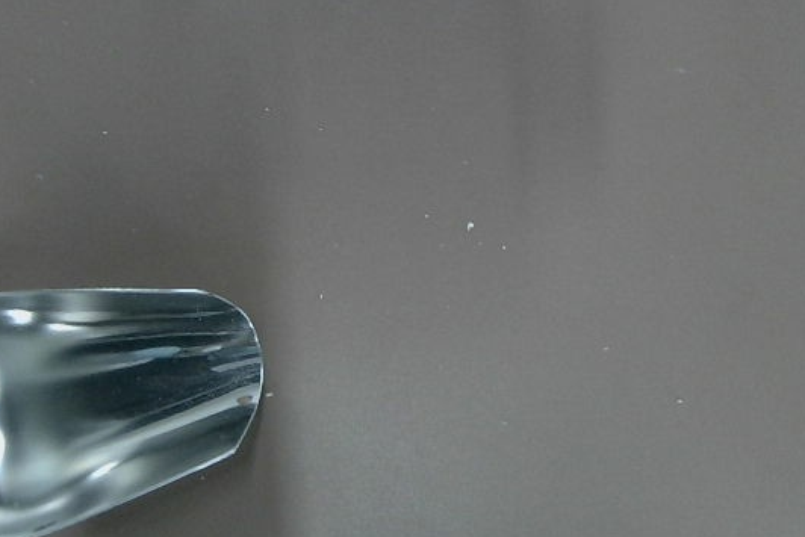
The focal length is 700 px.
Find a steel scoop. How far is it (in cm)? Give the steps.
Location: (61, 412)
Edges: (77, 289), (77, 522)
Apparent size = 522 - 289 = 233 px
Actual size ≈ 9.5 cm
Depth = focal length × actual size / apparent size = 700 × 9.5 / 233 = 28.5 cm
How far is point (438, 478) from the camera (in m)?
0.311
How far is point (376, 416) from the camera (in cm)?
30.9
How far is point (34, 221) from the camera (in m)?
0.302
